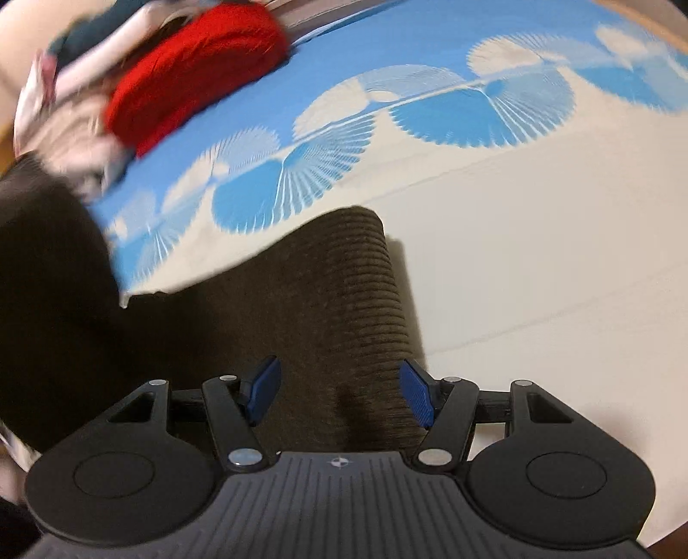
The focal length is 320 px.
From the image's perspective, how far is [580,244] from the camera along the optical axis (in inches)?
8.29

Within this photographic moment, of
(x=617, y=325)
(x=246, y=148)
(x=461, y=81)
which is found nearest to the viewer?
(x=617, y=325)

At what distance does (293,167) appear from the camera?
1.360 ft

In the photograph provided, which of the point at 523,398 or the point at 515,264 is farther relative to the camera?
the point at 515,264

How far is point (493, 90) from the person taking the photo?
333 mm

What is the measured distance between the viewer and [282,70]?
664mm

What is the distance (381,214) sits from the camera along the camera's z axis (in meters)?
0.312

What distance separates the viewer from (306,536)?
0.037m

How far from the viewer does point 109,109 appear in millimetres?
658

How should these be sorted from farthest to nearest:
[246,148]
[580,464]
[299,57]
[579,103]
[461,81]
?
1. [299,57]
2. [246,148]
3. [461,81]
4. [579,103]
5. [580,464]

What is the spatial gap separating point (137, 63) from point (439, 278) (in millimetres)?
1010

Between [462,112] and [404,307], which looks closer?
[404,307]

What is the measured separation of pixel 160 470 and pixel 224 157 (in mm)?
587

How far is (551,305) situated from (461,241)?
95 millimetres

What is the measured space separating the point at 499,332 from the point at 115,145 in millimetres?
1117

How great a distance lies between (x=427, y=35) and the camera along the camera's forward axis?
1.569 ft

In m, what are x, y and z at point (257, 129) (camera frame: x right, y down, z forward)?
(-0.158, -0.300, 0.531)

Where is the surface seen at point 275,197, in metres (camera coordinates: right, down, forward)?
(-0.086, -0.121, 0.398)

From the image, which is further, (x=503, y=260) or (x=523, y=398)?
(x=503, y=260)

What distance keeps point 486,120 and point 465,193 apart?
0.406ft

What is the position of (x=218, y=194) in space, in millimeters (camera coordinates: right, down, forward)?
(-196, -154, 470)

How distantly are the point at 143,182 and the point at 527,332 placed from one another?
87.8 cm

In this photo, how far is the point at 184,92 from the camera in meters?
0.675
